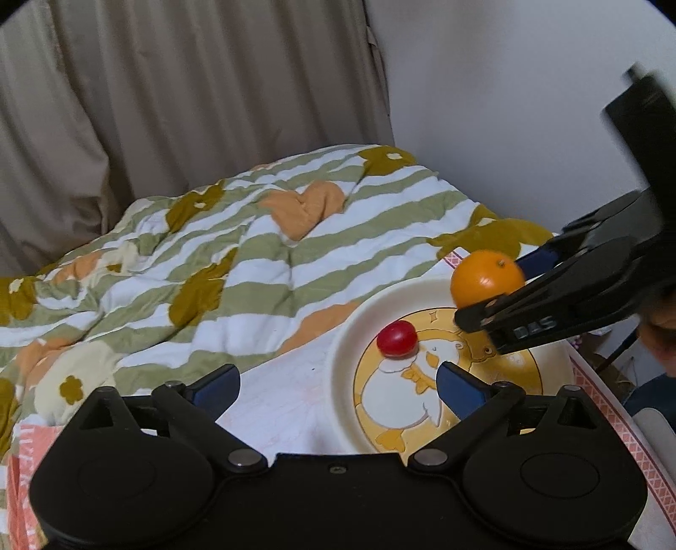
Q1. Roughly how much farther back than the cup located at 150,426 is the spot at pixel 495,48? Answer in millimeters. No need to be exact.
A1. no cup in this image

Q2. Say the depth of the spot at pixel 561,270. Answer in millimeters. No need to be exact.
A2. 126 mm

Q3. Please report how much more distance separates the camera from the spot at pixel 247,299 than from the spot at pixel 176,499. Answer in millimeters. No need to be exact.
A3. 505 mm

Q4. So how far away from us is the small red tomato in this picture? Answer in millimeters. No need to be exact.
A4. 257 mm

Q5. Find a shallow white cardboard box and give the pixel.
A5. shallow white cardboard box not found

